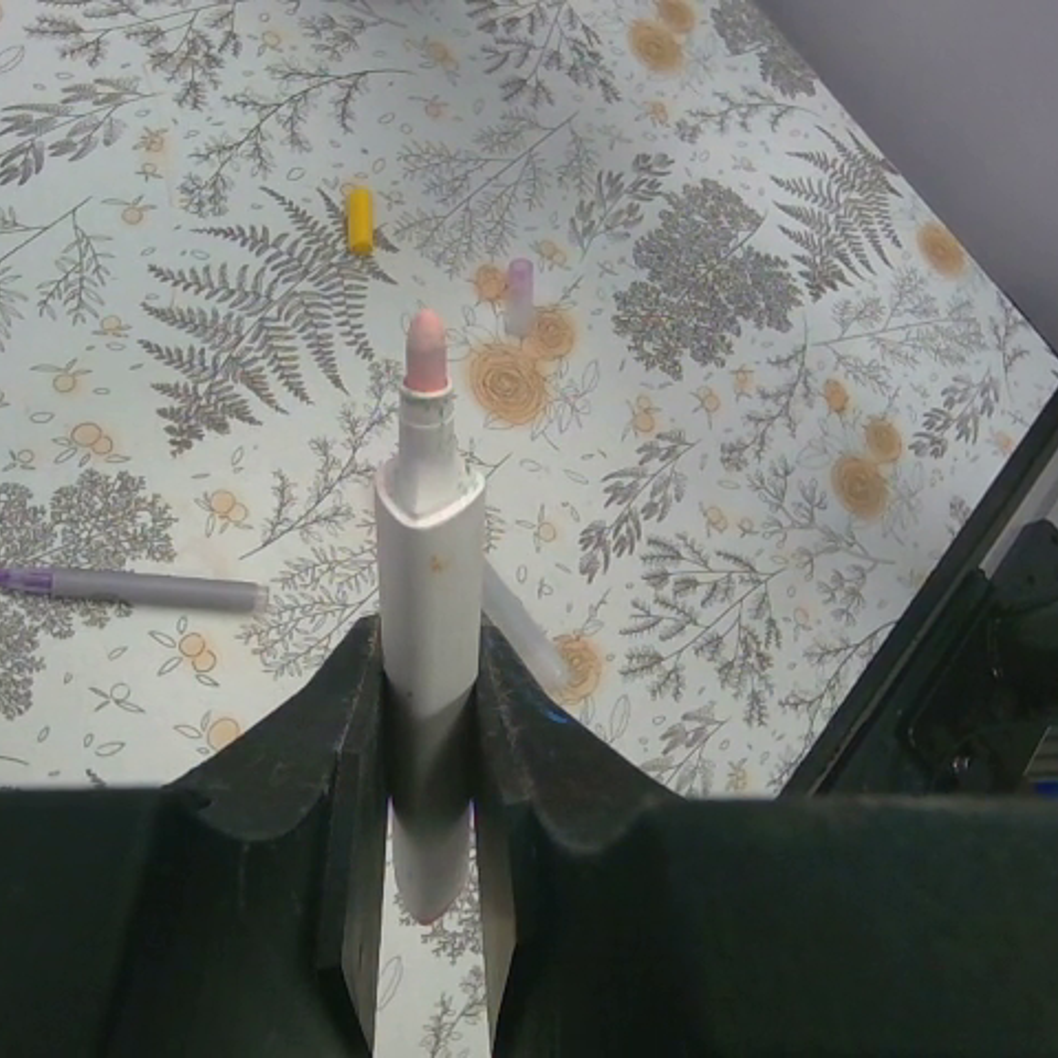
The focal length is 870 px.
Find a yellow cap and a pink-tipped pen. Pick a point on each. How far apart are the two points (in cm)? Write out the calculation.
Yellow cap: pixel (360, 214), depth: about 41.6 cm
Pink-tipped pen: pixel (424, 530), depth: about 9.2 cm
Offset in the image plane: about 15.9 cm
Depth offset = 41.6 - 9.2 = 32.4 cm
Straight-line distance = sqrt(offset in the image plane^2 + depth offset^2) = sqrt(15.9^2 + 32.4^2) = 36.1 cm
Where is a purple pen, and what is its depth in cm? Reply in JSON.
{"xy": [122, 589], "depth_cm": 33.0}
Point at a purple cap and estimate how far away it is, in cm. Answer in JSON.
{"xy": [521, 278], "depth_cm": 44.0}
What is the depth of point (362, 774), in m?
0.085
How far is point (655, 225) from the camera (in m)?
0.495
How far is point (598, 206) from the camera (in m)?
0.484
